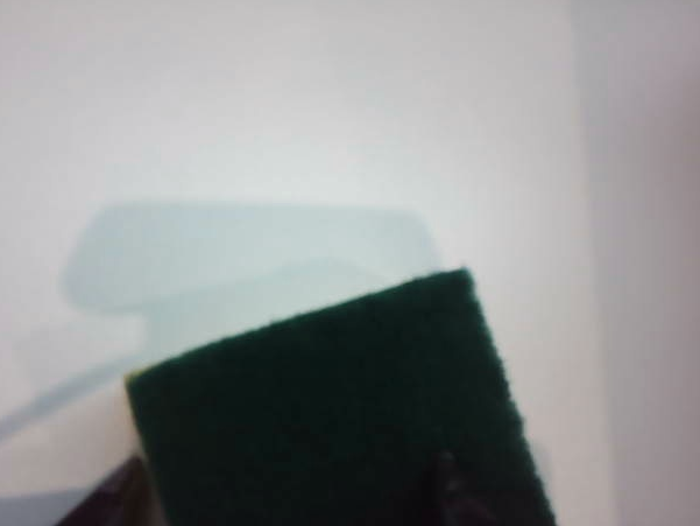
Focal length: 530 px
Q1. How far is the sponge from the fingertips, broken down into sideways, up-down and forward-back? Report lengths in centimeters.
A1. Right: 0.2 centimeters, then up: 1.3 centimeters, then back: 0.2 centimeters

